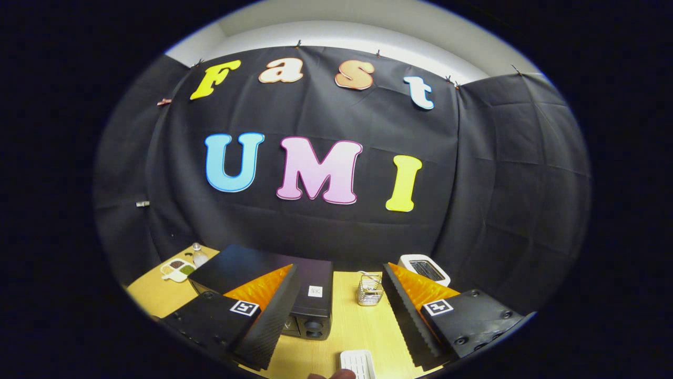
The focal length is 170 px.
camera-to-surface at (331, 134) distance: 70.5 cm
excess range of the surface at (384, 105) relative to the surface at (316, 271): 33.6 cm
distance camera to the surface at (397, 178): 77.5 cm
the surface at (430, 233) observed depth: 85.1 cm
line length the surface at (248, 162) to the surface at (384, 105): 71.0 cm
sensor-to-surface at (248, 162) distance: 66.8 cm
measured depth of the surface at (277, 73): 60.1 cm
